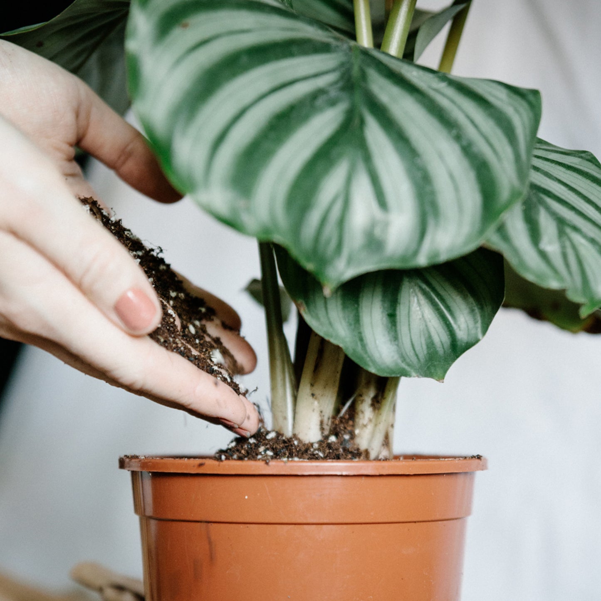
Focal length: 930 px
Q: For this image, determine the depth of pixel (230, 404). In cm, please.
A: approximately 34.3 cm
Q: Where along the depth axis is the plant stem at pixel (277, 347), counting from the camera? In cm, please.
A: approximately 38.7 cm
Q: From this vantage point, how far off is the pot lip? In cm, please.
A: approximately 32.9 cm
Q: quick q: pixel (513, 132) farther from cam than pixel (594, 509)?
A: no
Q: depth of pixel (260, 73)
In cm, please.
A: approximately 27.8 cm
Q: How far would I have to move to get from the plant stem at pixel (277, 347) to the pot lip at pixel (305, 465) in a straight line? In cm, please.
A: approximately 7.1 cm
